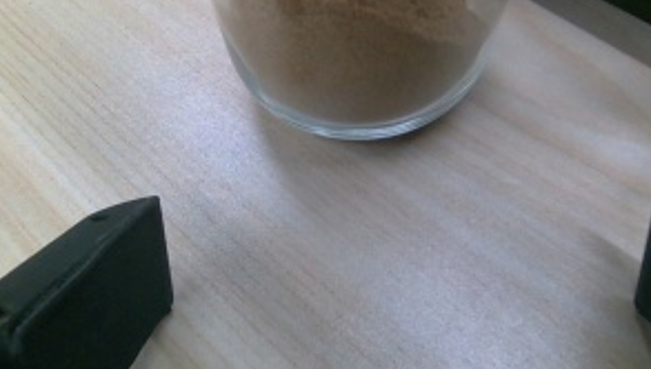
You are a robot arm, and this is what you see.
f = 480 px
the spot at pixel <503, 296> camera distance: 127 millimetres
the spot at pixel <425, 363> range from camera: 119 millimetres
the spot at pixel <241, 236> distance to camera: 138 millimetres
camera depth of the spot at pixel <107, 54>: 172 millimetres
farther object (the spot at pixel <134, 210> | the spot at pixel <43, 336>): the spot at pixel <134, 210>
the spot at pixel <429, 105> z distance from camera: 140 millimetres
direct distance the spot at pixel <241, 236>–the spot at pixel <43, 336>: 75 millimetres
